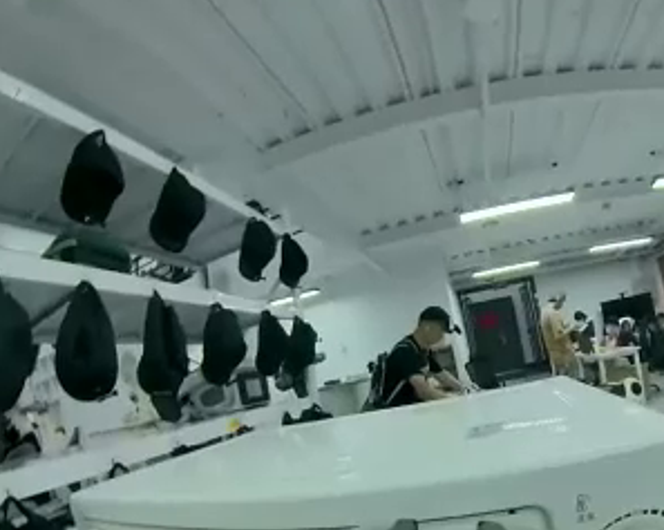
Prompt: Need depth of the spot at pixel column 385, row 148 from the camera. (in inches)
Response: About 115.4 in from the camera.

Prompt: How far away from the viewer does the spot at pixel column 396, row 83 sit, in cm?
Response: Somewhere near 226.3 cm.

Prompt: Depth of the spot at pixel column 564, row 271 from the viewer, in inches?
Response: Roughly 155.4 in from the viewpoint.

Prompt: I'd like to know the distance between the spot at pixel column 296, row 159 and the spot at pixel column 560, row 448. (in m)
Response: About 2.760 m, straight-line.

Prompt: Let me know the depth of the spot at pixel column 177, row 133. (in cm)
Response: Roughly 246.8 cm.

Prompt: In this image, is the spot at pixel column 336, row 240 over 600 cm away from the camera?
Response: no

